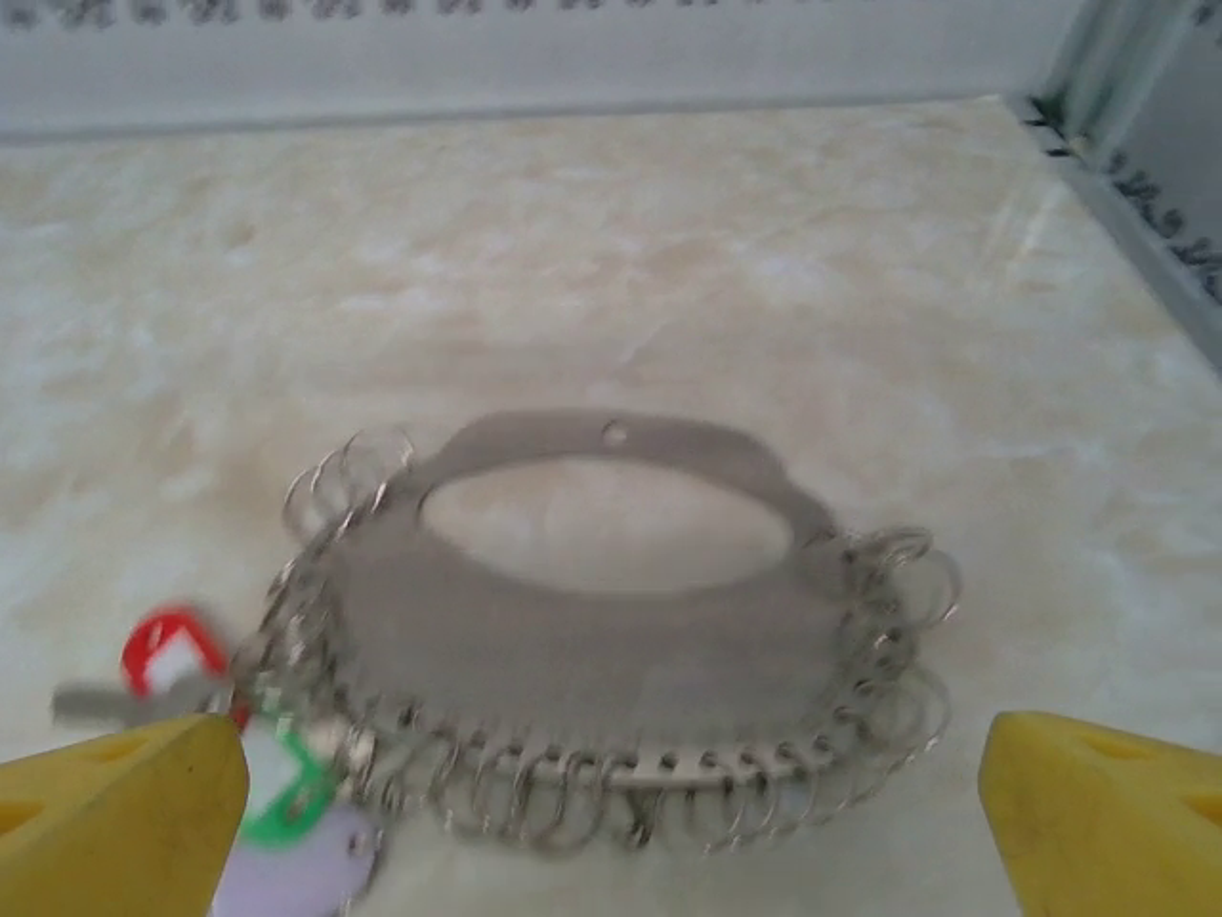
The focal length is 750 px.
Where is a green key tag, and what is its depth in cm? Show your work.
Position in the image: (291, 797)
Edge pixels: (285, 846), (289, 729)
Apparent size = √((289 - 285)² + (846 - 729)²) = 117 px
Physical size ≈ 2.8 cm
Depth = focal length · physical size / apparent size = 750 · 2.8 / 117 = 17.9 cm
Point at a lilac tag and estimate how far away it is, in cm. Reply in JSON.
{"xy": [308, 879], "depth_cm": 17.3}
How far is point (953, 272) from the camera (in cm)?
30.5
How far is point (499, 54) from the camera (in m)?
0.385
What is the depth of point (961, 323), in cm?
28.7
